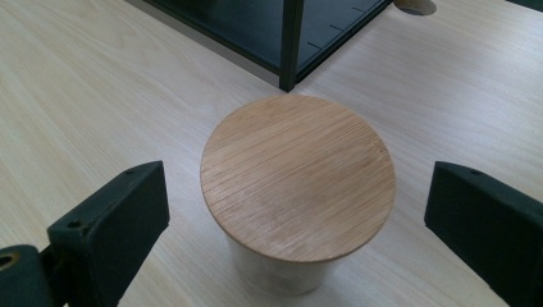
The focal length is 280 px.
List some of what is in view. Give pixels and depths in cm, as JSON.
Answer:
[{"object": "round bamboo lid", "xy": [297, 174], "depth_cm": 9.5}]

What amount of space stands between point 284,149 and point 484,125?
208mm

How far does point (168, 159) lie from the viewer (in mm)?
198

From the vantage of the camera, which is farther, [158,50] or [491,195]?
[158,50]

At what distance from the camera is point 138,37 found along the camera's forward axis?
280 mm

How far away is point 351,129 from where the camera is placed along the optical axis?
0.11m

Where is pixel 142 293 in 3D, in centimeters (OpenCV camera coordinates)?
(-6.9, 7.6, 14.9)

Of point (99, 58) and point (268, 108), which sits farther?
point (99, 58)

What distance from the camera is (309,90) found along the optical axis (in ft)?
0.79

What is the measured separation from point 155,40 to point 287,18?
158 millimetres

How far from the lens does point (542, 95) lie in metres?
0.24

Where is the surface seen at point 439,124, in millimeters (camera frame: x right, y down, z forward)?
(136, -23, 222)

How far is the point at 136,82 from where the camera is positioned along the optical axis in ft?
0.79

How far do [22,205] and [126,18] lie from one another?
0.22 metres

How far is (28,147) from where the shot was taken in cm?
20.1

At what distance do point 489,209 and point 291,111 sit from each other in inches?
2.75

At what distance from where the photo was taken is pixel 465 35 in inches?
11.58

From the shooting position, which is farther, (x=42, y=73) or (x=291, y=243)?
(x=42, y=73)
